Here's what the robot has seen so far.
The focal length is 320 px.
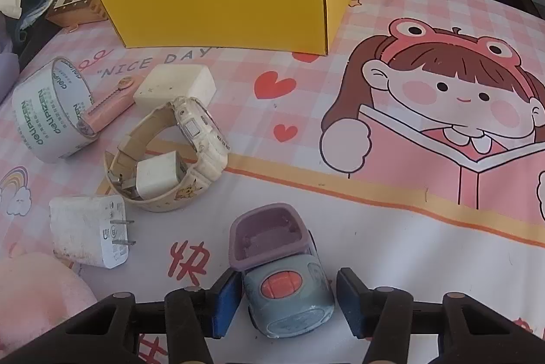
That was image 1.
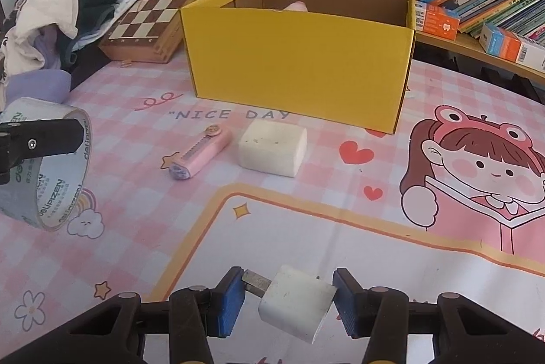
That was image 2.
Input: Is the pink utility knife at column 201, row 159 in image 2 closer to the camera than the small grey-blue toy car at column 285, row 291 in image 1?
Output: No.
